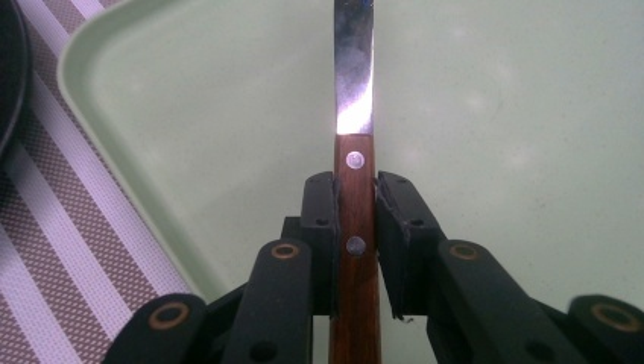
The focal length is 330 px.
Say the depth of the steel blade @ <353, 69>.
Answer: 0.099 m.
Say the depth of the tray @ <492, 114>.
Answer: 0.162 m.
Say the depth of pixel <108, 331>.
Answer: 0.127 m.
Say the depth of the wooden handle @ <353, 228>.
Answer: 0.091 m.
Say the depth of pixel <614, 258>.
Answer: 0.142 m.
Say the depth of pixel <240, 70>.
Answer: 0.163 m.
